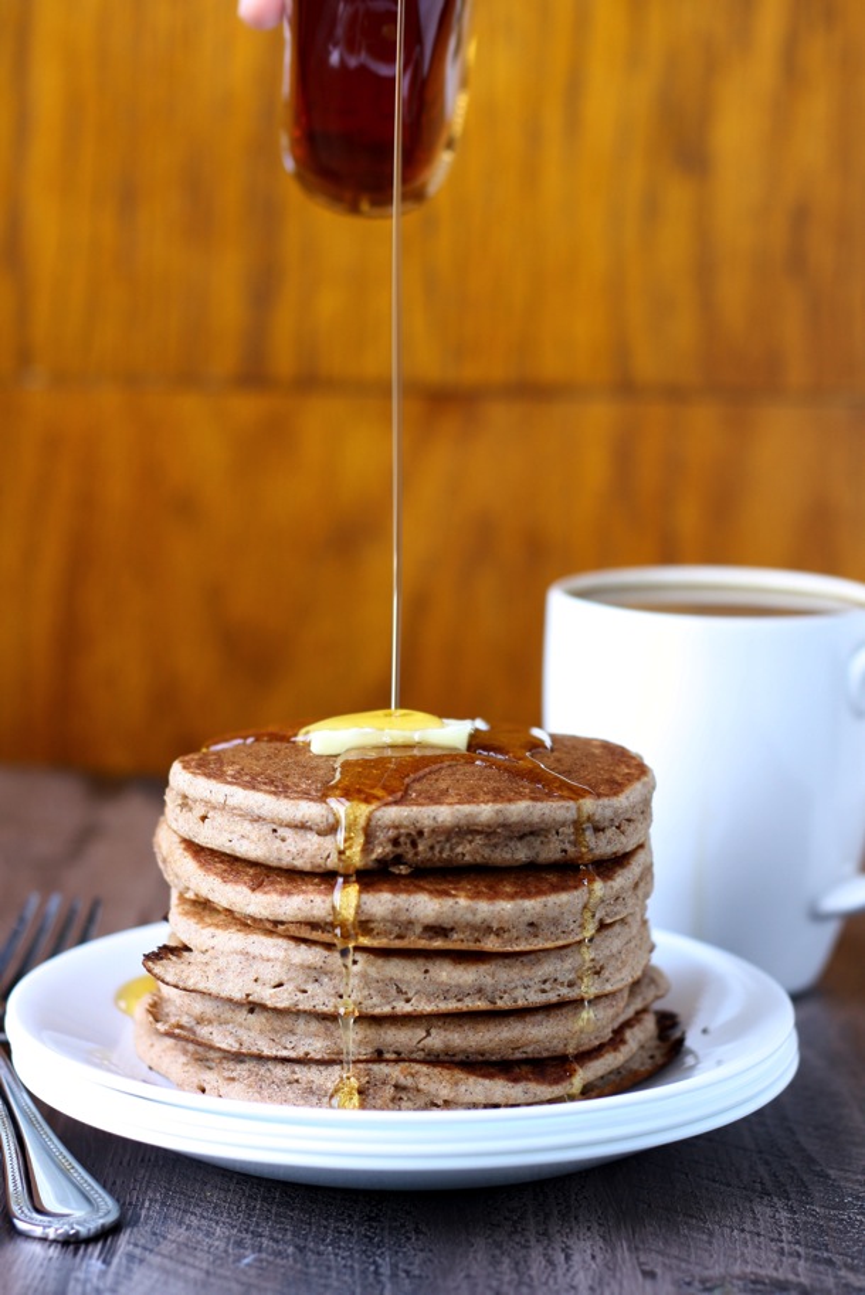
Not the length, the width: how wide is the stack of pancakes? Round it. 0.10 meters
What's the overall length of the pat of butter? Round it. 0.04 meters
